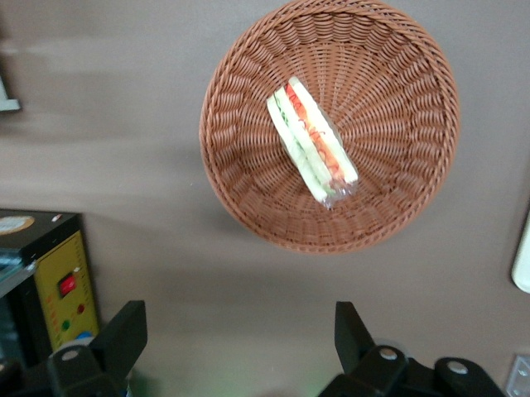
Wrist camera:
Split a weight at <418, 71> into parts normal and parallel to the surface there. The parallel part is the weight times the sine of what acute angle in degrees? 63
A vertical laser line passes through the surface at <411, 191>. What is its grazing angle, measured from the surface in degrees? 28
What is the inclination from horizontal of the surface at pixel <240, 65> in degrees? 62
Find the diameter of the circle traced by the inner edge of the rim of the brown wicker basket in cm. 27.3
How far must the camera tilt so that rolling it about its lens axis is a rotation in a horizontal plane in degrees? 20
